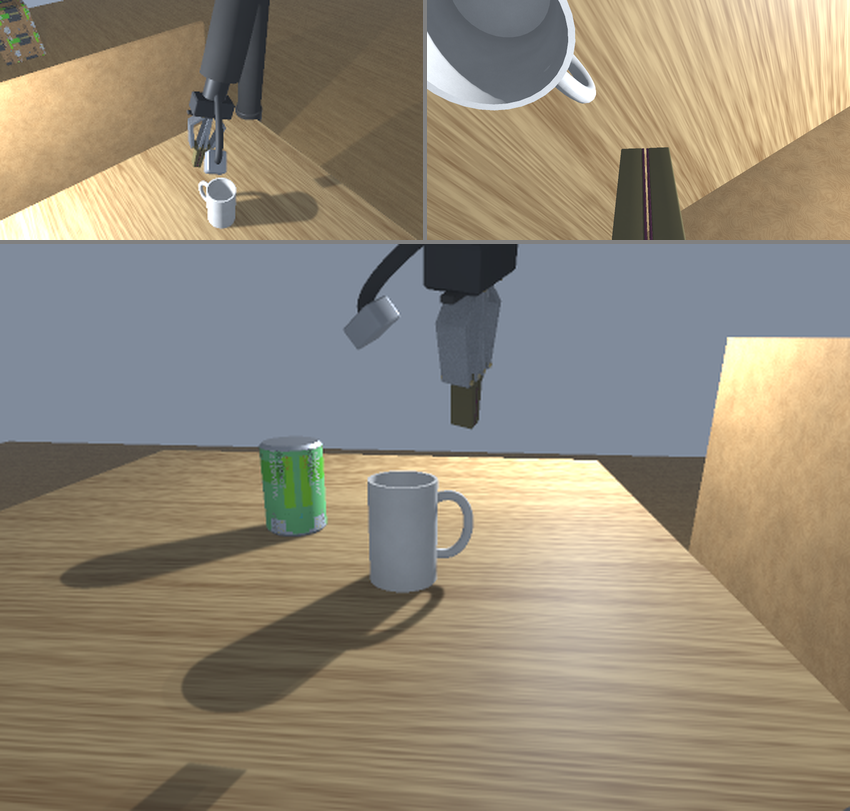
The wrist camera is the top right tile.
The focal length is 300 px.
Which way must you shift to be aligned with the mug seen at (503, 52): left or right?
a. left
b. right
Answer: a.
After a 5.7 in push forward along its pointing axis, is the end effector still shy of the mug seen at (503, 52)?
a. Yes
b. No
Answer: b.
